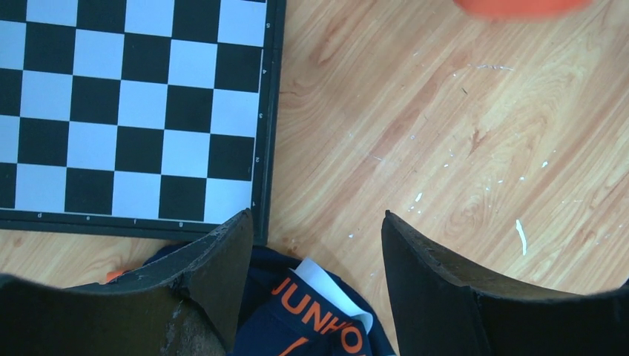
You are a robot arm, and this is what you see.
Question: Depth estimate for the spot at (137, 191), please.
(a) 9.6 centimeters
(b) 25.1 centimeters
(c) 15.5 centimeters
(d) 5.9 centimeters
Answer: b

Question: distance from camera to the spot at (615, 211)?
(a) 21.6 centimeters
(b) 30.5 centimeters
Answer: b

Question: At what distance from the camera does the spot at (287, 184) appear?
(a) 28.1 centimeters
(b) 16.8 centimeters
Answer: a

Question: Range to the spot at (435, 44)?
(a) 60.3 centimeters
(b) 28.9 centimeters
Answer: b

